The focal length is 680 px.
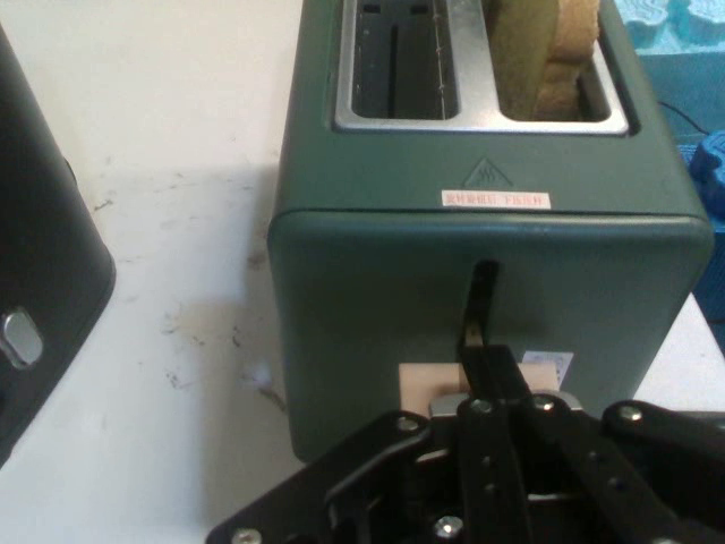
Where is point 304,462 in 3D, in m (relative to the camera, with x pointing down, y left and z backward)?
(0.085, 0.026, -0.302)

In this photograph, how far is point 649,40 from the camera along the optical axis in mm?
1009

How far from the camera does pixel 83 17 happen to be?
0.56 m

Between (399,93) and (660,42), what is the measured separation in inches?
32.51

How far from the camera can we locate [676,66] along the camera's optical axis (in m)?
1.02

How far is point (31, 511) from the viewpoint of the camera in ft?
0.96

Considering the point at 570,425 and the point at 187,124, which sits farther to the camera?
the point at 187,124

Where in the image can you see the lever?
(428,384)

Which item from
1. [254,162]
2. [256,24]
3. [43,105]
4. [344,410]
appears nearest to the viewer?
[344,410]

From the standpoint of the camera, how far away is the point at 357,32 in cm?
26.0

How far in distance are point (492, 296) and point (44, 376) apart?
22.3 centimetres

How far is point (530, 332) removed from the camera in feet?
0.73

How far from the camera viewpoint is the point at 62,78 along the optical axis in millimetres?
503

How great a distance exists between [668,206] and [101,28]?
1.612 feet

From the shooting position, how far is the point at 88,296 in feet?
1.14

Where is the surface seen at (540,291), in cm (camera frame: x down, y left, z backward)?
(0.6, -5.4, -20.7)

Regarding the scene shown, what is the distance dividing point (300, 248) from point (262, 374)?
0.526 feet

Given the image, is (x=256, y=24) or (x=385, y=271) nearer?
(x=385, y=271)
